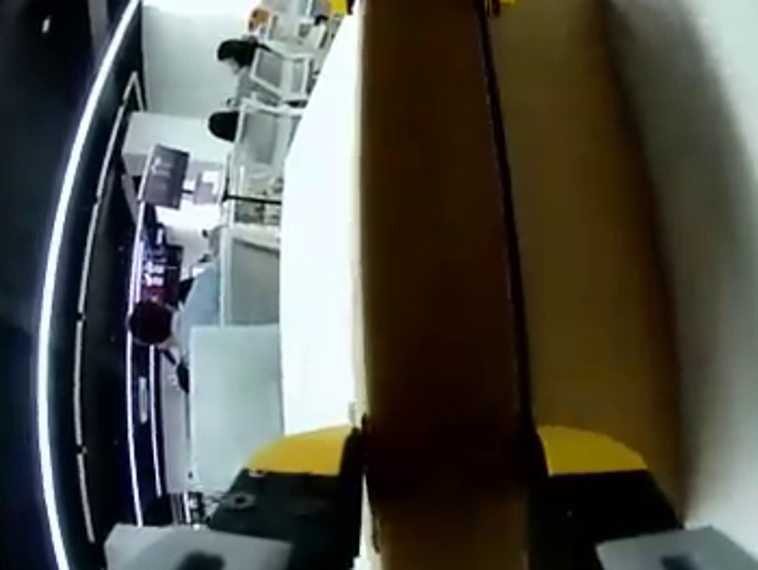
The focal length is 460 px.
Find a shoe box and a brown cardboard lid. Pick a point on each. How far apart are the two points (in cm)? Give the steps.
Shoe box: pixel (585, 226), depth ≈ 17.1 cm
Brown cardboard lid: pixel (440, 269), depth ≈ 12.5 cm
Gap across the image ≈ 5.9 cm
Depth gap = 17.1 − 12.5 = 4.6 cm
Total distance = √(gap across the image² + depth gap²) = √(5.9² + 4.6²) = 7.5 cm
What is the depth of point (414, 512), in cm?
10.5
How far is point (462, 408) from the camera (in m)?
0.114
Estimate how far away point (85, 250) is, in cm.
396.9
